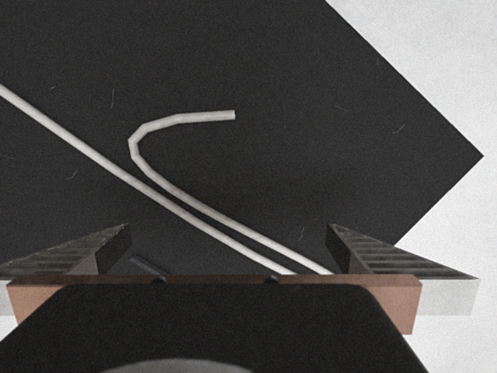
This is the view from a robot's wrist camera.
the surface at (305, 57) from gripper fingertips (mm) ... 117
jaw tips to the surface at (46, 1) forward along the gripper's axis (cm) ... 4.6
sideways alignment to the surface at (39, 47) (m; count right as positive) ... -0.114
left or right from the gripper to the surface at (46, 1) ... left
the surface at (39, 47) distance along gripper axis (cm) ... 4.6
